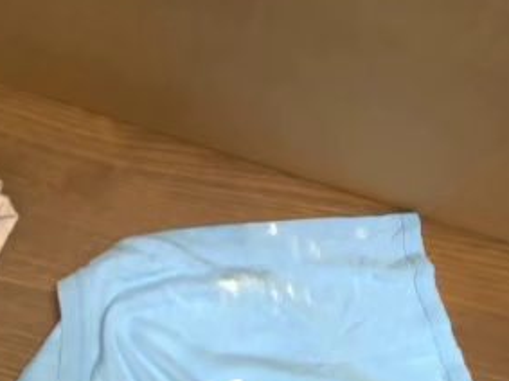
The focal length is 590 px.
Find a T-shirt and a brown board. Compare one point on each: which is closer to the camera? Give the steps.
T-shirt: at (243, 380), depth ≈ 44.3 cm
Brown board: at (491, 40), depth ≈ 34.5 cm
Compare the depths: 34.5 < 44.3
Answer: brown board
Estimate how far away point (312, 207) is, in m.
0.533
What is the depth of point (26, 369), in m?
0.408
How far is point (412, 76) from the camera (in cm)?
38.7
